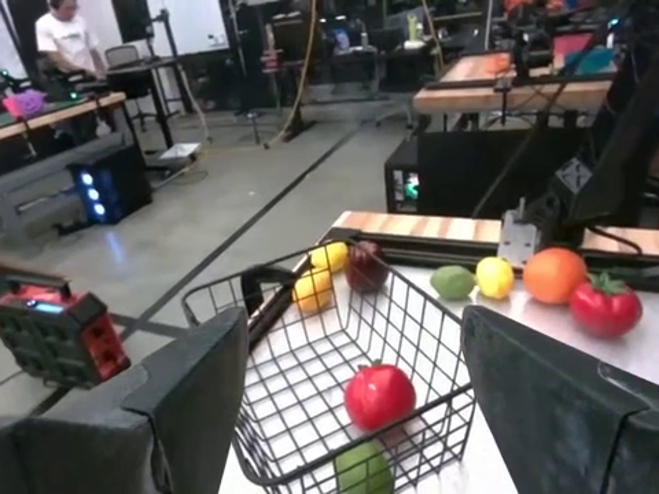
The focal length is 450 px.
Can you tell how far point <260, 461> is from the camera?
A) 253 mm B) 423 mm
B) 423 mm
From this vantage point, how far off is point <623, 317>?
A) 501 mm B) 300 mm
A) 501 mm
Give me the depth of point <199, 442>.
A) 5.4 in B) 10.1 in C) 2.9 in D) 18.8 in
C) 2.9 in
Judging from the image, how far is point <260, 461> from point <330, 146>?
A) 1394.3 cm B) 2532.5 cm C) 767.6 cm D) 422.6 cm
D) 422.6 cm
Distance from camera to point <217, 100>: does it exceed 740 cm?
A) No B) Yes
A) No
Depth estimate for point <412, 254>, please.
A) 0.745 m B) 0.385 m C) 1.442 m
A) 0.745 m
